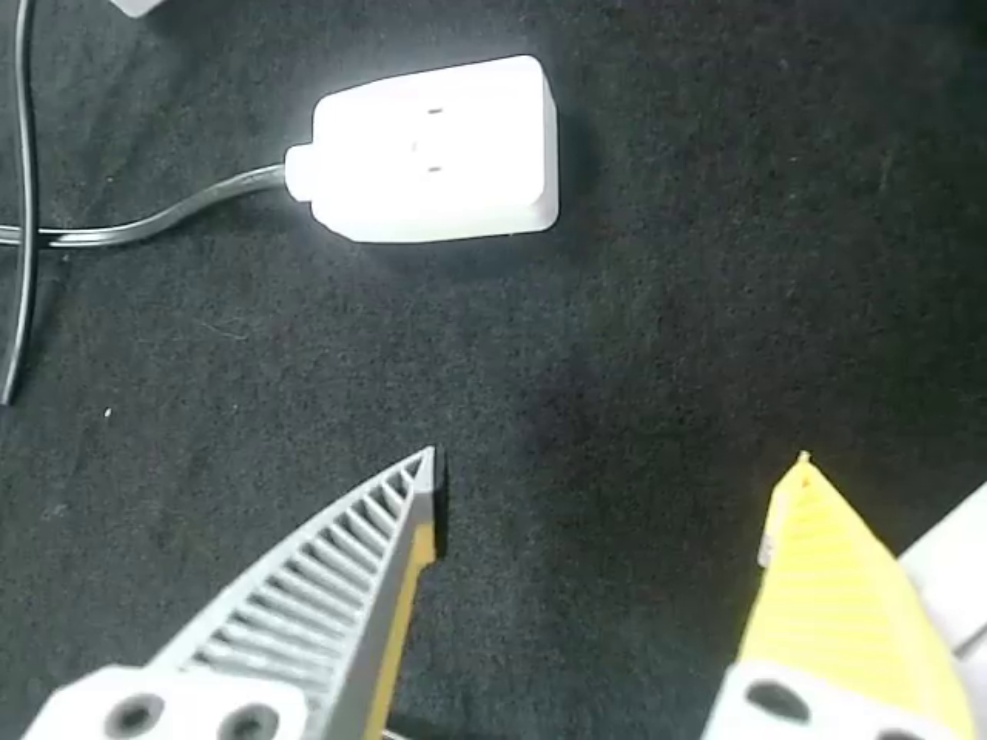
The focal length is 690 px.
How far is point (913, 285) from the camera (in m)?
0.111
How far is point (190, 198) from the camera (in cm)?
15.4
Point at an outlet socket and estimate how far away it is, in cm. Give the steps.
Pixel: (432, 148)
Opposite edges: (287, 168), (555, 140)
Span in the image = sqrt((555 - 287)**2 + (168 - 140)**2) = 269 px
Physical span ~ 5.0 cm
Depth = focal length * physical span / span in the image = 690 * 5.0 / 269 = 12.8 cm
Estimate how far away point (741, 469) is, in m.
0.115
